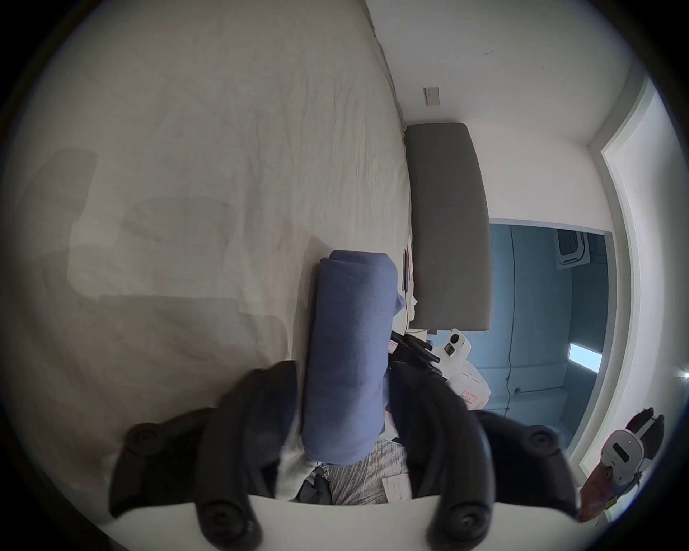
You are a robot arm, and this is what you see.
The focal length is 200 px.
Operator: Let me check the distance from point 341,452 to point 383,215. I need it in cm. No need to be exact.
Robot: 39 cm
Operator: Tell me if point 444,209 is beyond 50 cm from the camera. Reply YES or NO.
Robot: YES
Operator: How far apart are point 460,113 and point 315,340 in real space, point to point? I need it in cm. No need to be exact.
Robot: 177 cm
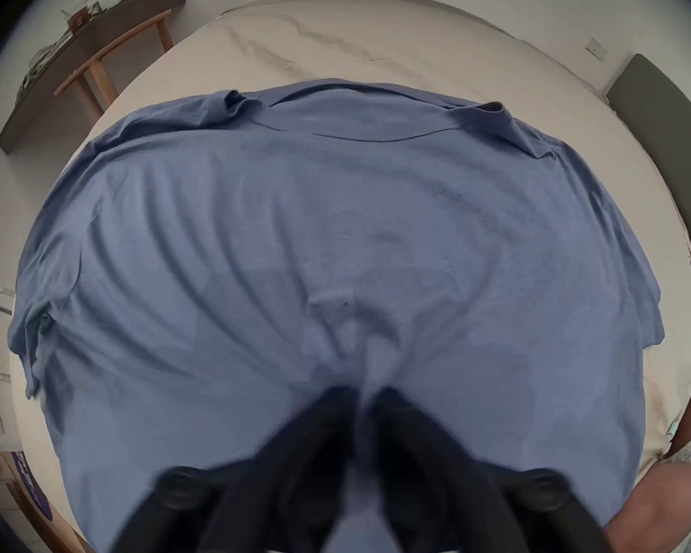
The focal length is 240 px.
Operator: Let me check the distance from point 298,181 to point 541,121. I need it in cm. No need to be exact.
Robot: 33 cm
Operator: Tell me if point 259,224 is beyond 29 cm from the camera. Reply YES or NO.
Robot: NO
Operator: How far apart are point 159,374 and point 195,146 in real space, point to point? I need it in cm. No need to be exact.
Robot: 16 cm
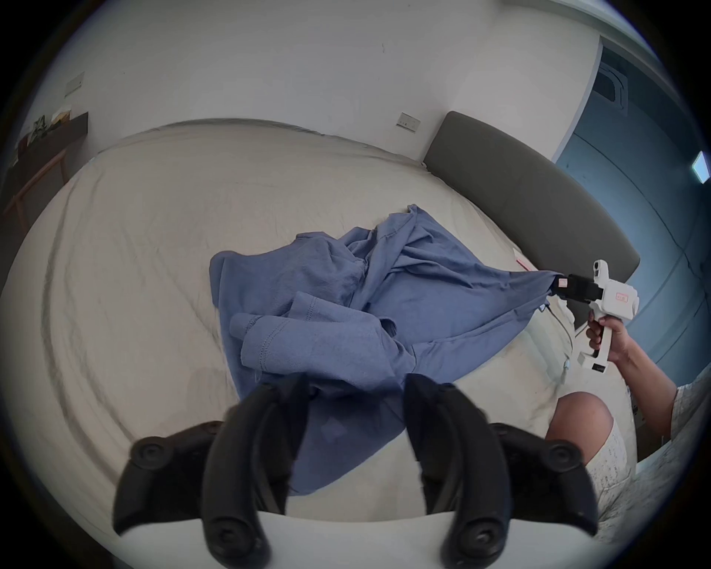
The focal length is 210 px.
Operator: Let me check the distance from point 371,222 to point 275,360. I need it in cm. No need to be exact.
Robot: 36 cm
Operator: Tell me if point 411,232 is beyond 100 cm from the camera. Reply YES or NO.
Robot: NO
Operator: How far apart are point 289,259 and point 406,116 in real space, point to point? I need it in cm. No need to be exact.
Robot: 141 cm
